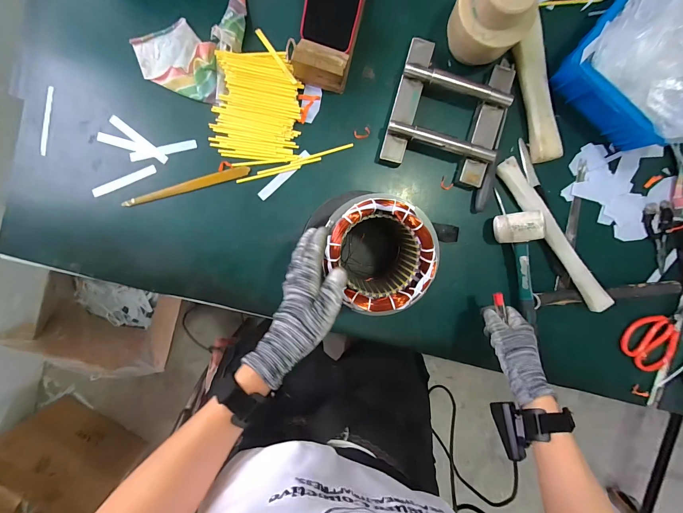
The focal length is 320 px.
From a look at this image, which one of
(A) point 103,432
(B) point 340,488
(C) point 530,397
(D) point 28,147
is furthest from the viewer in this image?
(A) point 103,432

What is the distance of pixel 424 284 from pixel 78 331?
1014 mm

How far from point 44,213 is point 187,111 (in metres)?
0.29

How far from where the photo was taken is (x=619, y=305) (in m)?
0.55

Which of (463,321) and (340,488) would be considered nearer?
(340,488)

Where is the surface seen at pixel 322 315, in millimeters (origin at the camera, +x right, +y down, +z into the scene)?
(-21, 63, 340)

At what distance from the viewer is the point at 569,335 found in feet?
1.92

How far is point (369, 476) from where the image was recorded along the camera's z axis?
285mm

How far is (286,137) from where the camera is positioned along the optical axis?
534mm

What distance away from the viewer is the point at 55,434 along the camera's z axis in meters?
1.08

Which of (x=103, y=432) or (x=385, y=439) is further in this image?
(x=103, y=432)

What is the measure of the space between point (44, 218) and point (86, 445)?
1.02 metres

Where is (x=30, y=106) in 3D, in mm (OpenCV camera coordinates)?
(-507, -243, 518)

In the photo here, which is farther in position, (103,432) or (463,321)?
(103,432)

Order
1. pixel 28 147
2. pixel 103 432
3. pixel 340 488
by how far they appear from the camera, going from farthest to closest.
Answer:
pixel 103 432
pixel 28 147
pixel 340 488

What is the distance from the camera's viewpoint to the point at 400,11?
50.3 centimetres

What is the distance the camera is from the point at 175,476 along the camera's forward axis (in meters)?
0.28

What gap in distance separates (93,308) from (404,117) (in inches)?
45.51

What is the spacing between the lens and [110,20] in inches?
20.20

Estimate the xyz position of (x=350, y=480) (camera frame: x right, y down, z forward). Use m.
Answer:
(0.008, 0.184, 0.261)

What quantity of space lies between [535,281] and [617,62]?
0.34 metres

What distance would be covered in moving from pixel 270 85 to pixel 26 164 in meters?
0.41

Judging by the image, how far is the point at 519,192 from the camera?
1.738ft
